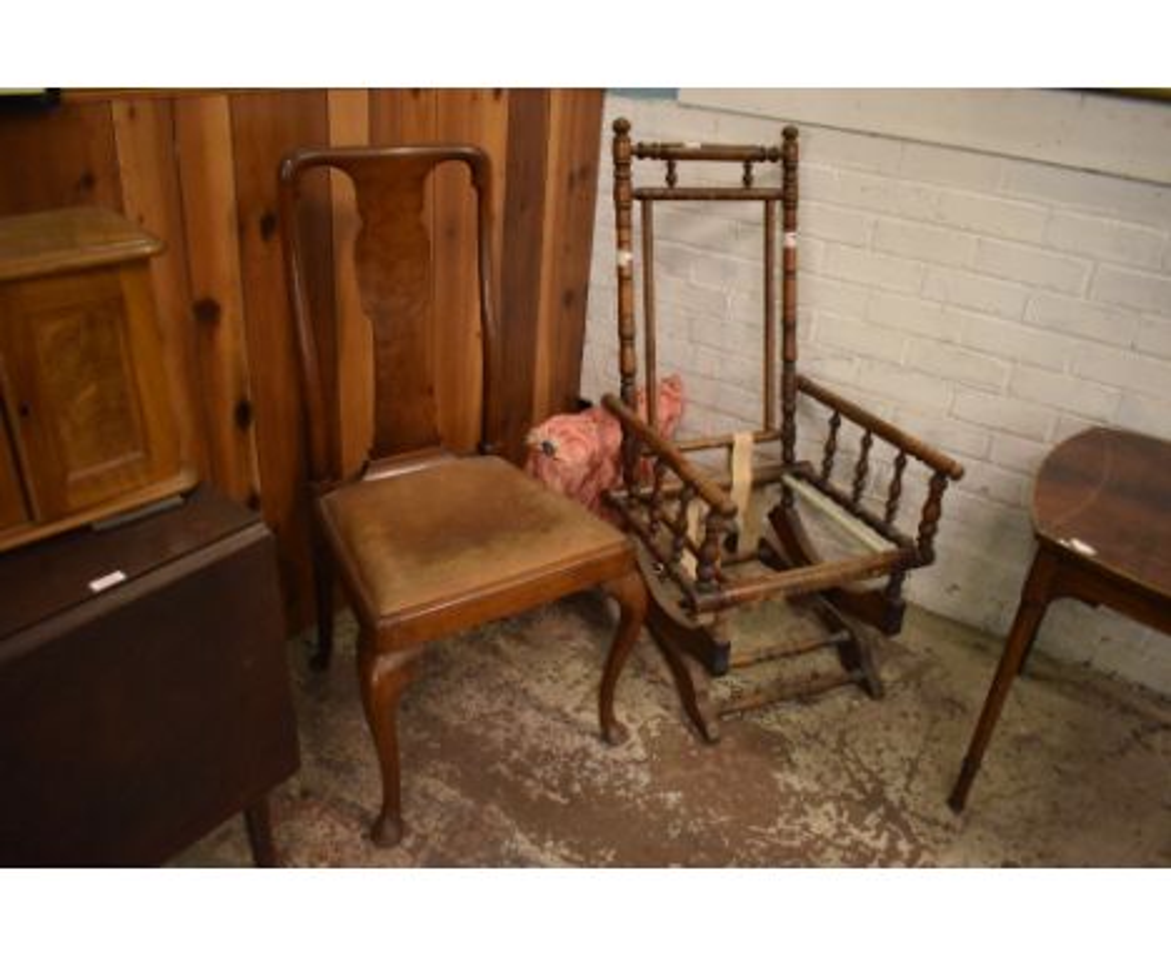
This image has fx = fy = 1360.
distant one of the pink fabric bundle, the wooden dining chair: the pink fabric bundle
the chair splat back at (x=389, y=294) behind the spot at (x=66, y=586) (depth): 0.55 m
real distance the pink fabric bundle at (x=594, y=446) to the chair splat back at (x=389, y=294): 0.63 m
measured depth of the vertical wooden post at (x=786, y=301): 2.48 m
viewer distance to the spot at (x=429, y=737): 2.32 m
